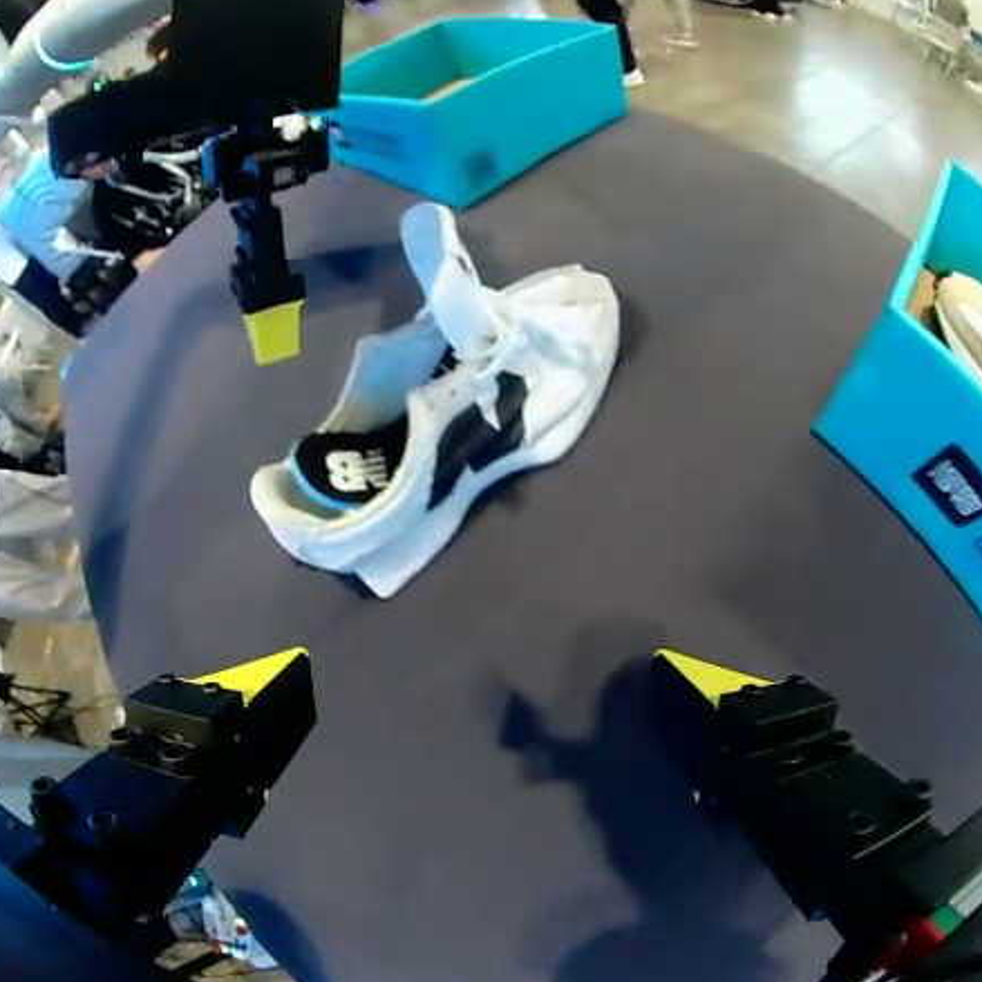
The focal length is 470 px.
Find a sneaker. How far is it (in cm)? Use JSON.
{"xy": [464, 397], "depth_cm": 25.9}
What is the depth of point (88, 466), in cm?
50.4
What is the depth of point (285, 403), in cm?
41.8
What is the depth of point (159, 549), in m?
0.405
